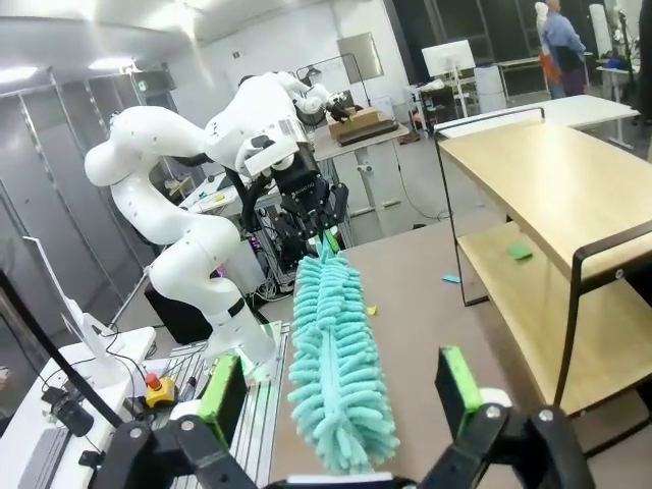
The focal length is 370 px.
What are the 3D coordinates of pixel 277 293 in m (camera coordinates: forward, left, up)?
(2.594, 0.346, -0.275)

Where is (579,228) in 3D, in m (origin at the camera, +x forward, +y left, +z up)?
(0.246, -0.205, 0.022)

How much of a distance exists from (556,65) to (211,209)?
14.515 feet

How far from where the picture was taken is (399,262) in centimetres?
92.7

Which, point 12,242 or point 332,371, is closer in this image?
point 332,371

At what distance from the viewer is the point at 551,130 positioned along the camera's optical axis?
0.450 m

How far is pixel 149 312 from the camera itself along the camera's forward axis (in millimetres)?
3242

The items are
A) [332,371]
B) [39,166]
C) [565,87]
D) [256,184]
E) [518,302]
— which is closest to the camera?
[332,371]

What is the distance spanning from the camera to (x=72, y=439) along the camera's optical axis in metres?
0.726

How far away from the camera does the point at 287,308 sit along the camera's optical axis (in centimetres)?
243.0

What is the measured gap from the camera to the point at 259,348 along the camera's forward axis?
3.113 ft

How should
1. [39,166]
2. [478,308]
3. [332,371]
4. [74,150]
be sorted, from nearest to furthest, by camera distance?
1. [332,371]
2. [478,308]
3. [39,166]
4. [74,150]

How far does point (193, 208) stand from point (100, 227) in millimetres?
2119

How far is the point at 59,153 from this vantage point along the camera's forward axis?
3.087 m

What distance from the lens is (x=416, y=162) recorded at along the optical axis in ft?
13.842

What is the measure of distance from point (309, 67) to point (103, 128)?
10.856 ft

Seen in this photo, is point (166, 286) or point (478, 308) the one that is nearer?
point (478, 308)

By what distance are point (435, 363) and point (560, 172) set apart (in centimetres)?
40.0

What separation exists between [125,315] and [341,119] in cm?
283.2

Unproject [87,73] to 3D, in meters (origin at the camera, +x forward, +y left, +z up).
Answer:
(3.427, 2.941, 2.236)

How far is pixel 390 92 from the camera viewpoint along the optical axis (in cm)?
582.7

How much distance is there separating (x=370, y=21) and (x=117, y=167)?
5.864 m

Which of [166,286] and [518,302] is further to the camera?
[166,286]
